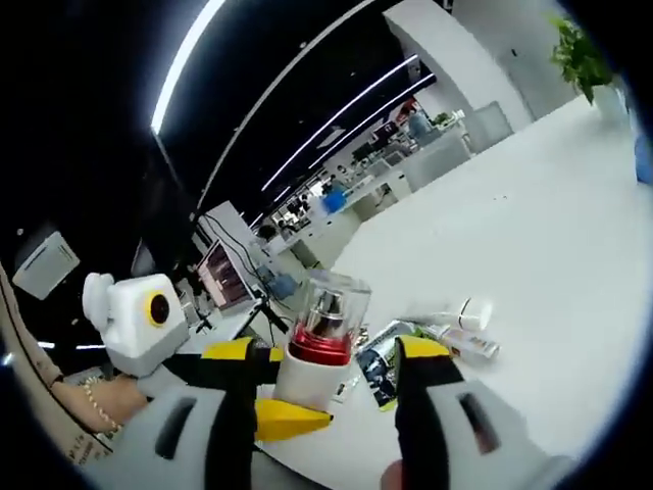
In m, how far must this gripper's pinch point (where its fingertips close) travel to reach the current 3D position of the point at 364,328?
0.323

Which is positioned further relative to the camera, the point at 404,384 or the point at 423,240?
the point at 423,240

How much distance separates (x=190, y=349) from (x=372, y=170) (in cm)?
377.0

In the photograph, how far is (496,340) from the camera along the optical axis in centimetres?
18.3

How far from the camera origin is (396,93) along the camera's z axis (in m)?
4.525

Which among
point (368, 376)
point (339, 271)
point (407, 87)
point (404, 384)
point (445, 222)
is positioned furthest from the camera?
point (407, 87)

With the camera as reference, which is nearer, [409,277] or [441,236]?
[409,277]

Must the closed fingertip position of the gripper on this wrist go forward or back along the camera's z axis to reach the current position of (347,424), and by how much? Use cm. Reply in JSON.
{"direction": "forward", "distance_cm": 9.7}

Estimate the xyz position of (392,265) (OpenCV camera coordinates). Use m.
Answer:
(0.186, 0.059, 0.570)

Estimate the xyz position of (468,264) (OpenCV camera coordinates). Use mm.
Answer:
(274, 39, 341)

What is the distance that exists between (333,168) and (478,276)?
227.36 inches

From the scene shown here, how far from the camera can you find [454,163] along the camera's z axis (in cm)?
97.7

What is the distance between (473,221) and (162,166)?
839 mm

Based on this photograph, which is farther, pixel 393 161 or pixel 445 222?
pixel 393 161

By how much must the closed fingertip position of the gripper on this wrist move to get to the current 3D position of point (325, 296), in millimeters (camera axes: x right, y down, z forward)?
(-11, -27, -14)

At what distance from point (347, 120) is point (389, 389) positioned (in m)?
6.132

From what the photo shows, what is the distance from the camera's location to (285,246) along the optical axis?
3.742m

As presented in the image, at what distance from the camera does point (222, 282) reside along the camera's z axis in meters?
0.721

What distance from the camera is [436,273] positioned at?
0.401 m

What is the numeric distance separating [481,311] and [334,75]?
395.6cm

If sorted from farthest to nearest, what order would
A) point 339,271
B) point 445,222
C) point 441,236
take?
point 339,271
point 445,222
point 441,236

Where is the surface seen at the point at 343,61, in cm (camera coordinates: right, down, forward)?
(29.9, -294.4, 251.4)

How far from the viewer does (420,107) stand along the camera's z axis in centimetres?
442.7

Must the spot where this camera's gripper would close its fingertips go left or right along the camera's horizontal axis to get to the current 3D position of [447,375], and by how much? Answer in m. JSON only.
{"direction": "right", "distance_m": 0.037}

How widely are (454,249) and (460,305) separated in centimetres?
20.5

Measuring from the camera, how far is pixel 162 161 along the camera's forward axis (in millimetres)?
437

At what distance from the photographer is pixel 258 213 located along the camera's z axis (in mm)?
5802
